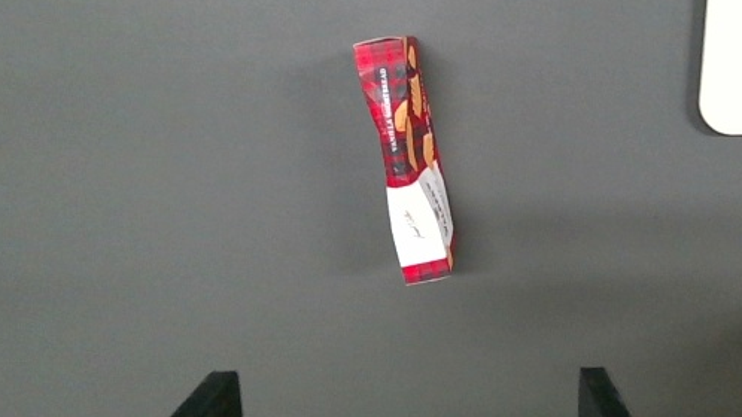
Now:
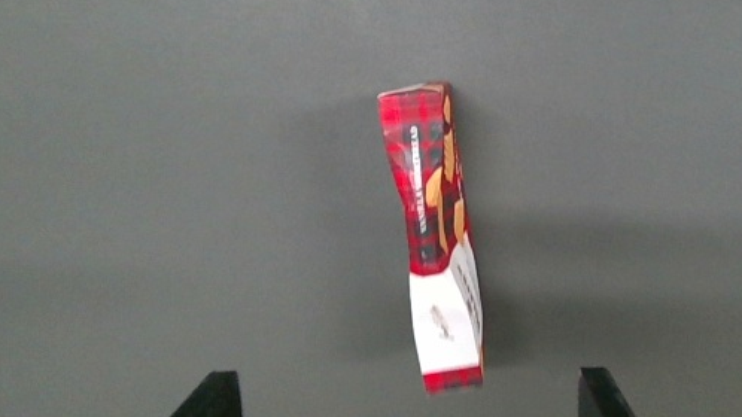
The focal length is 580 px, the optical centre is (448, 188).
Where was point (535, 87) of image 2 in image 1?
[486, 36]
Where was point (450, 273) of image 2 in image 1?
[419, 185]
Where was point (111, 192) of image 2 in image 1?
[141, 143]
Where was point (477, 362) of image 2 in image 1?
[445, 256]
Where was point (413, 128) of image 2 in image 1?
[382, 70]
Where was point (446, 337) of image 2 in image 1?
[418, 236]
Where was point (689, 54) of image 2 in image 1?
[611, 2]
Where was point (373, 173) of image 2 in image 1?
[356, 116]
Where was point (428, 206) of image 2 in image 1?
[397, 130]
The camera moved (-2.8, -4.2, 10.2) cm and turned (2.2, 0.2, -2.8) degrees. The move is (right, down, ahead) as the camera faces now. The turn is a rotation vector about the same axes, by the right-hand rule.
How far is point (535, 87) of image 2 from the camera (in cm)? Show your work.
Match in image 1: (486, 36)
Lens distortion: small
Corrected for the turn = (486, 36) rotated by (-2.2, -0.2, 2.8) degrees = (490, 62)
Shift in x = 490 - 535 = -45 px
Pixels from centre = 490 - 448 = 42 px
Depth = (focal length * move right - pixels from centre * move ahead) / shift = (580 * (-2.8) - 42 * 10.2) / (-45) = (-1624 - 428.4) / (-45) = -2052.4 / (-45) = 45.6 cm
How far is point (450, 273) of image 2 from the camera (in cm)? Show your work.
Match in image 1: (419, 185)
Lens distortion: small
Corrected for the turn = (419, 185) rotated by (-2.2, -0.2, 2.8) degrees = (417, 206)
Shift in y = 206 - 273 = -67 px
Pixels from centre = 206 - 188 = 18 px
Depth = (focal length * move down - pixels from centre * move ahead) / shift = (580 * (-4.2) - 18 * 10.2) / (-67) = (-2436 - 183.6) / (-67) = -2619.6 / (-67) = 39.1 cm
